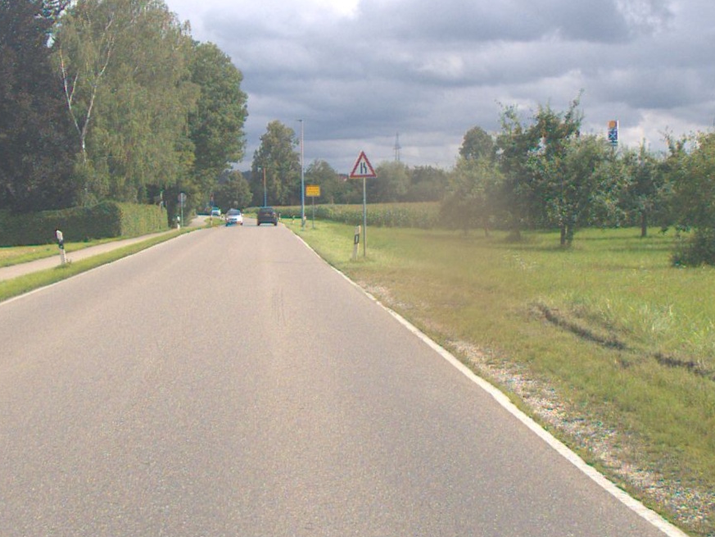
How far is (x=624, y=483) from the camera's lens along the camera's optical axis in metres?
7.81

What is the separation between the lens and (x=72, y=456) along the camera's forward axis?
815 cm

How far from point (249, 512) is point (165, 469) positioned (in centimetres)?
127

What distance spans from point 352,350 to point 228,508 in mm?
7425

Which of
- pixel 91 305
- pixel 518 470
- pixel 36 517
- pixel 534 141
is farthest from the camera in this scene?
pixel 534 141

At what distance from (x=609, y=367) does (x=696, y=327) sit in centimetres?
302

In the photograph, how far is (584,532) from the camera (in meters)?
6.55

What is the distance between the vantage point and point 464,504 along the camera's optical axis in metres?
7.08

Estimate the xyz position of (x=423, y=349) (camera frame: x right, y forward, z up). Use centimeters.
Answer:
(71, 1439, -83)

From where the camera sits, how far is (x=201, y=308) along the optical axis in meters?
19.6

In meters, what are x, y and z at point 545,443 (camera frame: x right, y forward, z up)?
(1.24, 8.85, -1.09)

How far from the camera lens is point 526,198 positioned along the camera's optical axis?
61.3 metres

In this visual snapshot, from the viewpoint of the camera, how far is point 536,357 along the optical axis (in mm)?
14244

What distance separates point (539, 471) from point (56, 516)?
2.98 meters

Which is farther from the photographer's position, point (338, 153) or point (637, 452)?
point (338, 153)

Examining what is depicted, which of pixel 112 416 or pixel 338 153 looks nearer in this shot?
pixel 112 416

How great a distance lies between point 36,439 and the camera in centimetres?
862

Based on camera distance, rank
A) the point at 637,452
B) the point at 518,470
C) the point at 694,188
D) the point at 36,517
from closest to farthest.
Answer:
the point at 36,517
the point at 518,470
the point at 637,452
the point at 694,188

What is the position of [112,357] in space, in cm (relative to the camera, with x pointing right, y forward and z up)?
(-250, 1344, -87)

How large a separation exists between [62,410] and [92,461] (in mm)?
2148

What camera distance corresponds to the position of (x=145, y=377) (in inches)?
465

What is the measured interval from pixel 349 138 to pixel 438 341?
23.0m

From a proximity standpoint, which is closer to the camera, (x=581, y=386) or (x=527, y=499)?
(x=527, y=499)
